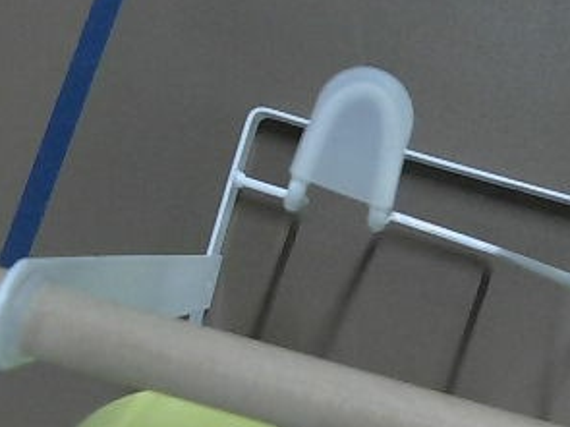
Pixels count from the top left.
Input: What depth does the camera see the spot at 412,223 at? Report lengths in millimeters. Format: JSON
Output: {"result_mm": 316}
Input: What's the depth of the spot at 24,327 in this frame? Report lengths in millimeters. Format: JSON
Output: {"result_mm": 159}
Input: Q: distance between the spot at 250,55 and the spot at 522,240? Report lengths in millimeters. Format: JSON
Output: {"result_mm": 120}
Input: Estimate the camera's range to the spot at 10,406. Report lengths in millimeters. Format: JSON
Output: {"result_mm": 340}
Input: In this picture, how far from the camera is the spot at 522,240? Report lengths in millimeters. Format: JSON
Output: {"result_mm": 317}
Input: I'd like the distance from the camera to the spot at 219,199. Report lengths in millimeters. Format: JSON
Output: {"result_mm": 333}
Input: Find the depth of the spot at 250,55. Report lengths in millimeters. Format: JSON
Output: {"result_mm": 335}
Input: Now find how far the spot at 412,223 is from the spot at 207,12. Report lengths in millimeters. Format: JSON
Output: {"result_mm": 108}
